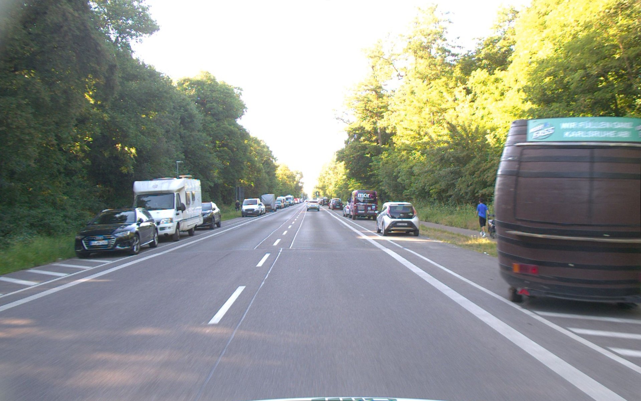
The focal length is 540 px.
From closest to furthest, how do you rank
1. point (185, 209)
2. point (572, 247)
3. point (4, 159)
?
point (572, 247), point (4, 159), point (185, 209)

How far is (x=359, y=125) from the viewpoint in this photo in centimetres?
7920

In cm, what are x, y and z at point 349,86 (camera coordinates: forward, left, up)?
(7845, -341, 1530)

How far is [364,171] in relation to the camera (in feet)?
257

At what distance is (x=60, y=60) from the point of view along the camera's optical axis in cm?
1782

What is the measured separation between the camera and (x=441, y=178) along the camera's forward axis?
38.7 m

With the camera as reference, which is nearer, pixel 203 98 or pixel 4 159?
pixel 4 159

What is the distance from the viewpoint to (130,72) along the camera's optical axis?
3154cm

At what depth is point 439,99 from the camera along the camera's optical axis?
49.0 meters

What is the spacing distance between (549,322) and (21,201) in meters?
23.4

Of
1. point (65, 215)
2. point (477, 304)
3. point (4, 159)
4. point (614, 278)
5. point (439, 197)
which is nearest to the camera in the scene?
point (614, 278)

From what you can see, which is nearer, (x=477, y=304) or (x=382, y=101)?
(x=477, y=304)

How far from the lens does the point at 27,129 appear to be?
17.0 m

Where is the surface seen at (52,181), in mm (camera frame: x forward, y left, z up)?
(26738, 13567, 722)

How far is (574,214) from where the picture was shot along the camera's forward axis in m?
7.34

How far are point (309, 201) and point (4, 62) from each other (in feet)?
198

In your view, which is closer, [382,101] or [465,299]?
[465,299]

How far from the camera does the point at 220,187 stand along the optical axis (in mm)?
78585

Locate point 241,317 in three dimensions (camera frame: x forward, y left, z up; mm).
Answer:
(7037, 1104, -1494)

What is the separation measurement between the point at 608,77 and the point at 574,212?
19631 mm

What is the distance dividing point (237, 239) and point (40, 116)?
8.50m

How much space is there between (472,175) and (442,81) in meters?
20.0

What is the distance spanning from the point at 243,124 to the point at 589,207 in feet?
247
